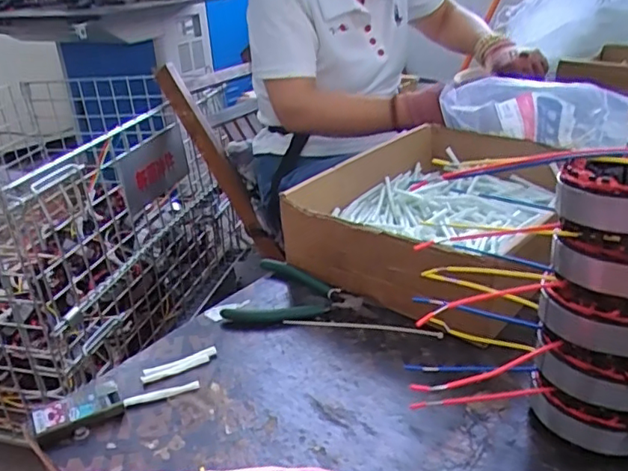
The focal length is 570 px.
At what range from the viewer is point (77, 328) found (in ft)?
3.319

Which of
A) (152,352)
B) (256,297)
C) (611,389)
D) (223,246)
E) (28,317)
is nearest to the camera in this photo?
(611,389)

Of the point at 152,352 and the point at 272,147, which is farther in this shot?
the point at 272,147

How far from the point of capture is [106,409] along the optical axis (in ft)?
1.464

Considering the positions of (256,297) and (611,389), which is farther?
(256,297)

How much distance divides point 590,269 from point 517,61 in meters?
0.754

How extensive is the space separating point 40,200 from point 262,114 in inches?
18.61

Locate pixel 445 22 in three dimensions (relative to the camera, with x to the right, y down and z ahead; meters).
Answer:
(0.272, -0.442, 1.210)

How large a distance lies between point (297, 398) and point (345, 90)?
2.364ft

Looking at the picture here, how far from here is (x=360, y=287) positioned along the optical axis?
1.891ft

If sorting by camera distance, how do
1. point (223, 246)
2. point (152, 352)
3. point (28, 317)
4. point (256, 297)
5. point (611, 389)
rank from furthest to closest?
point (223, 246), point (28, 317), point (256, 297), point (152, 352), point (611, 389)

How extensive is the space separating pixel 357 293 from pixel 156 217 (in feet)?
2.525

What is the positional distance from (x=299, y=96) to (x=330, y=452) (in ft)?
2.374

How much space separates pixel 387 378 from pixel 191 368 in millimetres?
168

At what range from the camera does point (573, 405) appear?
1.317 ft

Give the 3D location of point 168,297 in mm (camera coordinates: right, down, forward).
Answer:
(-328, 141, 1277)

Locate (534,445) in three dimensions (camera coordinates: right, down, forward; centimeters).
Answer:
(15.6, 15.0, 41.9)

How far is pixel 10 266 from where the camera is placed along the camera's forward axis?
120.7 centimetres

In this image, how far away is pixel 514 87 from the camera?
0.743 meters

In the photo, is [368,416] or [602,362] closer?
[602,362]

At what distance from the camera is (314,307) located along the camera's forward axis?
22.18 inches

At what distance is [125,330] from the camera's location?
1.119 meters

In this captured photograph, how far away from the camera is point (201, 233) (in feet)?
4.663
